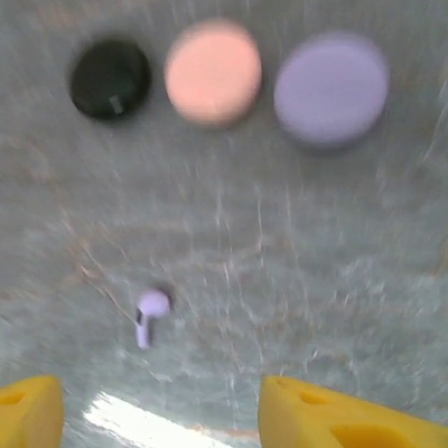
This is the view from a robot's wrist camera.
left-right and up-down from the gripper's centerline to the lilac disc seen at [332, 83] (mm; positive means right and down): (+77, -46)
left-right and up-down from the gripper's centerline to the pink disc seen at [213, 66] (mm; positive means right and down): (+27, -51)
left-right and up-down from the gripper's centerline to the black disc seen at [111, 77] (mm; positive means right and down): (-26, -43)
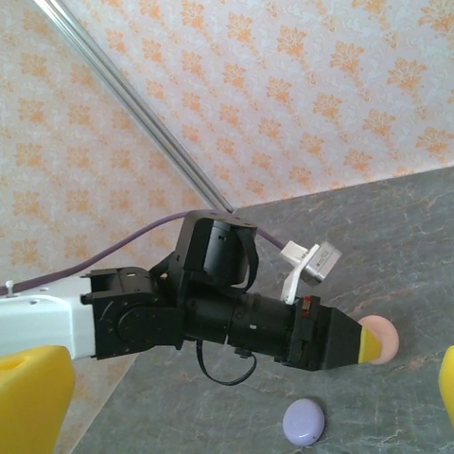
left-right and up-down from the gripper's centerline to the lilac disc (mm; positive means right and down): (+52, +299)
